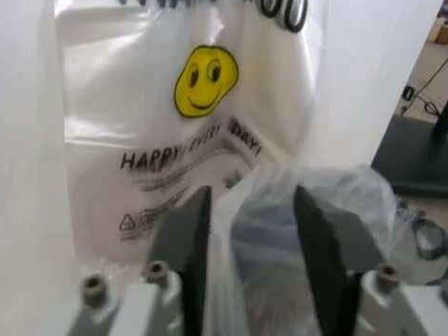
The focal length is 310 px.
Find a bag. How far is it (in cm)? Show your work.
Position in the image: (190, 79)
Endpoints: (65, 122), (308, 122)
Span in pixels = 308 - 65 = 243 px
Real span ≈ 25.7 cm
Distance = focal length * real span / span in pixels = 310 * 25.7 / 243 = 32.8 cm
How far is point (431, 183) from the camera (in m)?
1.078
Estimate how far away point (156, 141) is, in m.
0.326
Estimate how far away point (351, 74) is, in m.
0.526
